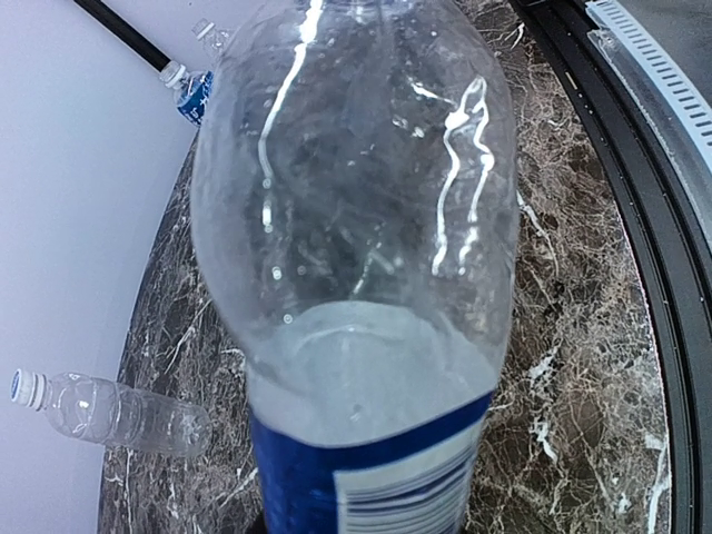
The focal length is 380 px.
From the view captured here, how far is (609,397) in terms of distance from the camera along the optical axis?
19.0 cm

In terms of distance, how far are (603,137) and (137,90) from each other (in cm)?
88.8

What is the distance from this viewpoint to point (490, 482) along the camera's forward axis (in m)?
0.210

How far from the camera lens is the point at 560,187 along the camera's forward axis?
270 mm

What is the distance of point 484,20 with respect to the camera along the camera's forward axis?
0.417 meters

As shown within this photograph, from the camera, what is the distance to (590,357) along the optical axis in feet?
0.684

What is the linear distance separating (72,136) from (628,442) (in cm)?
88.5

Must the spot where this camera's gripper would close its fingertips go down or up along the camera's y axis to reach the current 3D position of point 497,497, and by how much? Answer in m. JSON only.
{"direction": "down", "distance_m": 0.094}

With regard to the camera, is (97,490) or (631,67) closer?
(631,67)

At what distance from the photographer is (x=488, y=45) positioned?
1.274 feet

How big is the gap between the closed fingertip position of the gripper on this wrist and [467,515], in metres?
0.176

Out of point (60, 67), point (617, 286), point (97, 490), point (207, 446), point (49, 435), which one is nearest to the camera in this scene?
point (617, 286)

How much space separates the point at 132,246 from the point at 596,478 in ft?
2.525

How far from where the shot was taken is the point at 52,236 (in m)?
0.522

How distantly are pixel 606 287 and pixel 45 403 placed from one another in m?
0.436

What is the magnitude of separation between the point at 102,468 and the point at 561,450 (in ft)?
2.093

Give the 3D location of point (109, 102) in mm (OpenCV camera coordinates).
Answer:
(-506, -353, 653)

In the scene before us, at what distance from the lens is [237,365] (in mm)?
390

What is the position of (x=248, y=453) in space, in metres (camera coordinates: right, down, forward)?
(-0.094, 0.178, 0.330)

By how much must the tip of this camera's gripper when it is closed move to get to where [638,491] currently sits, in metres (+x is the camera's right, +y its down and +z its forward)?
(0.171, 0.079, 0.061)

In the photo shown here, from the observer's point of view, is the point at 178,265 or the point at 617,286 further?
the point at 178,265

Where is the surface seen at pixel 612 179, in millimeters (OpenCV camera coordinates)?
(209, -70, 244)

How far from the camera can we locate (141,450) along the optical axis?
30.7 cm

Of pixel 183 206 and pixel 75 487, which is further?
pixel 183 206

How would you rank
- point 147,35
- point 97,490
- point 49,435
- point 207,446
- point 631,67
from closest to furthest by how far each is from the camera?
point 631,67, point 207,446, point 49,435, point 97,490, point 147,35

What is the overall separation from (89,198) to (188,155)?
26.3 cm

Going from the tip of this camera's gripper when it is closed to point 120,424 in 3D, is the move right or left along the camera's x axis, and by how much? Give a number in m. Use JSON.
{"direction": "left", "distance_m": 0.202}
